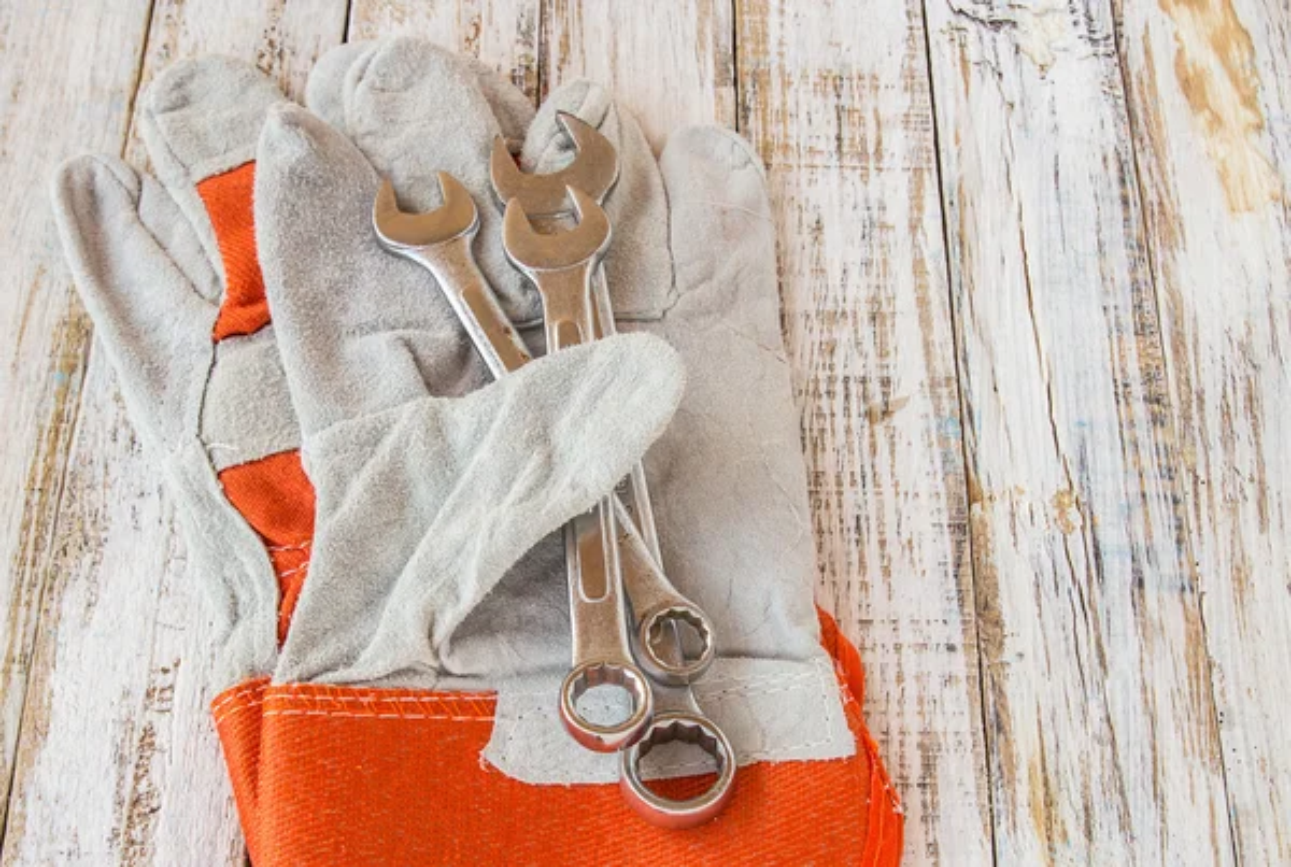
### Give the depth of the open-end wrench head @ x=560, y=181 relative to the camera. A rough figure will do.
47 centimeters.

### Teleop here, how wide is the open-end wrench head @ x=560, y=181 so I can set the jaws? A rough figure will do.
3 centimeters.

### Quick check: width of the wrench handle @ x=476, y=306? A rough figure will do.
1 centimeter.

